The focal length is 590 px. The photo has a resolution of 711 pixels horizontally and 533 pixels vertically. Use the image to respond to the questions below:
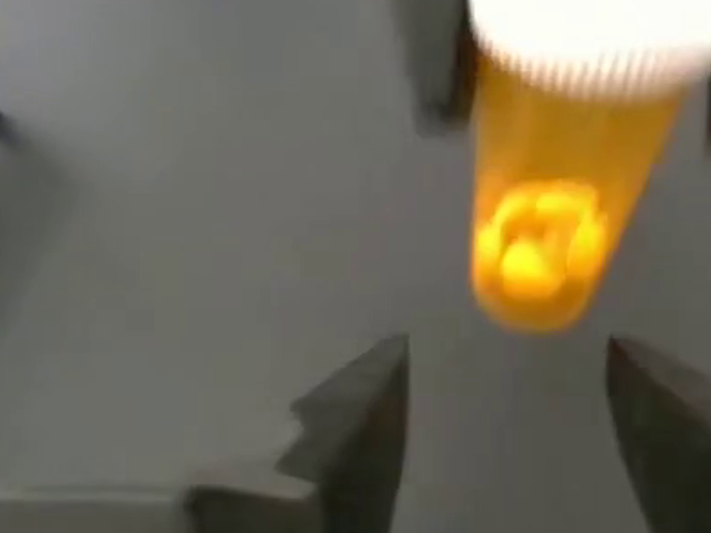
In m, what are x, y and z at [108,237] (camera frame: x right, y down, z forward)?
(-0.087, -0.010, 0.227)

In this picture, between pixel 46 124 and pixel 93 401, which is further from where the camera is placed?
pixel 46 124

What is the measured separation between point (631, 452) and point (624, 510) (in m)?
0.079

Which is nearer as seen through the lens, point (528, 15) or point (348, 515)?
point (528, 15)

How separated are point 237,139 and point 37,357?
10.2 centimetres

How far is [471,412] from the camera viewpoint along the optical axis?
172mm

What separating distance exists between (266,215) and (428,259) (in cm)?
6.1

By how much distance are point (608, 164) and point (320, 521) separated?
4.8 centimetres

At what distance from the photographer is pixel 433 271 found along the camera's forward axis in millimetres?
196

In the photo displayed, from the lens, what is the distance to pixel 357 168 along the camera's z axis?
22.1 cm

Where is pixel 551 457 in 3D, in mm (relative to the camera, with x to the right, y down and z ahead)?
(56, 54, 161)

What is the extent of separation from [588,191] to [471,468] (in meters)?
0.119

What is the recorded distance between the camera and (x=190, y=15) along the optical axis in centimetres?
27.8

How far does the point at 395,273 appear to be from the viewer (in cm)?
19.8

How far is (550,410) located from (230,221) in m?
0.128

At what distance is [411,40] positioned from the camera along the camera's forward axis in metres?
0.060

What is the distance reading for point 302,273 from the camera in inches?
8.04

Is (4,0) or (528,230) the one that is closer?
(528,230)

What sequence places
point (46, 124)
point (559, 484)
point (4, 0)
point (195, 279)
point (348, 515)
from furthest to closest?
point (4, 0)
point (46, 124)
point (195, 279)
point (559, 484)
point (348, 515)

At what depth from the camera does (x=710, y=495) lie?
0.210 ft

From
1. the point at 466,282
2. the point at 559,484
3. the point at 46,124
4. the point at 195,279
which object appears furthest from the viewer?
the point at 46,124

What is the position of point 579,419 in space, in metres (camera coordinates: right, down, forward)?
(0.065, 0.045, 0.164)

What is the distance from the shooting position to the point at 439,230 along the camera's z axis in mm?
203
